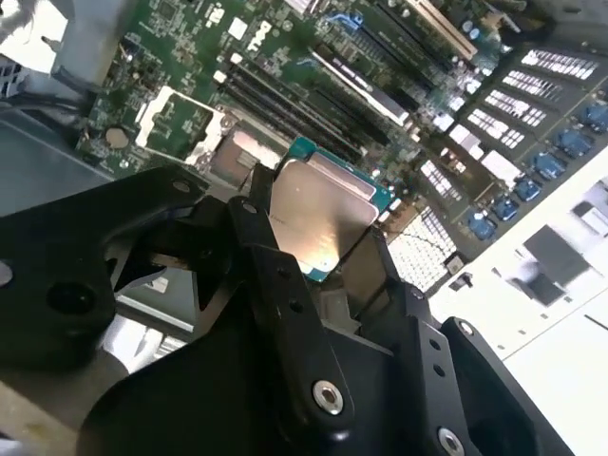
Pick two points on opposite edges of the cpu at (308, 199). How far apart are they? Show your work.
Real span ≈ 4.2 cm
Endpoints: (275, 171), (356, 240)
Apparent span = √((356 - 275)² + (240 - 171)²) = 106 px
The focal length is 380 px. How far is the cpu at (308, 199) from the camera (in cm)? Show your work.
Depth = focal length · real span / apparent span = 380 · 4.2 / 106 = 15.1 cm
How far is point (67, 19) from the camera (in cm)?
23.6
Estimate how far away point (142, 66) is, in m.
0.325
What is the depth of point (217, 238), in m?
0.107
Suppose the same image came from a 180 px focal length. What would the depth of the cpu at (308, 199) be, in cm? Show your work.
Depth = focal length · real span / apparent span = 180 · 4.2 / 106 = 7.1 cm
